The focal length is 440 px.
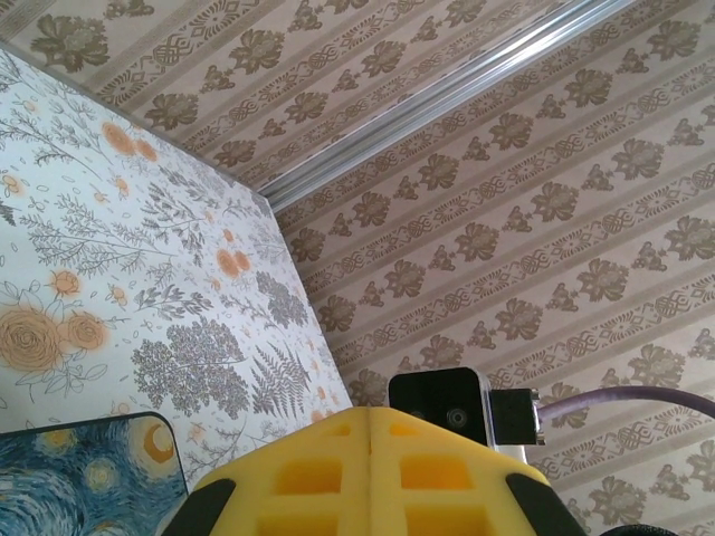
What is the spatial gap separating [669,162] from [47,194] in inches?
30.64

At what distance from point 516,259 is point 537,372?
0.18 meters

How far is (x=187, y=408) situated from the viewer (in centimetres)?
36.5

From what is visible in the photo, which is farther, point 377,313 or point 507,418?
point 377,313

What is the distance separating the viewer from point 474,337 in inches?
27.35

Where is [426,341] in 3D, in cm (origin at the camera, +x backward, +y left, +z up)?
(-71.7, -10.7, -11.9)

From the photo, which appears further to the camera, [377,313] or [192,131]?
[377,313]

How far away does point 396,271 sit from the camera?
2.465 ft

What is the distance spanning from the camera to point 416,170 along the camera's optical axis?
2.520 feet

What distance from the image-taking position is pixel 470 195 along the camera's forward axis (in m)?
0.73

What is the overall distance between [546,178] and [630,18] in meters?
0.29

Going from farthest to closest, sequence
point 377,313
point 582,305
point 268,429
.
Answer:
point 377,313
point 582,305
point 268,429

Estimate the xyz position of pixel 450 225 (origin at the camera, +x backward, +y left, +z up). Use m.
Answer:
(-0.734, -0.151, 0.074)

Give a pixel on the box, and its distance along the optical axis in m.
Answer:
[78,481], 0.181 m

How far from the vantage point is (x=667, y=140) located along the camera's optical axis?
0.65m

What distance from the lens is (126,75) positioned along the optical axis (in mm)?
486

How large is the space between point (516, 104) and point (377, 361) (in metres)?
0.49

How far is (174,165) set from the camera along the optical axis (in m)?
0.54
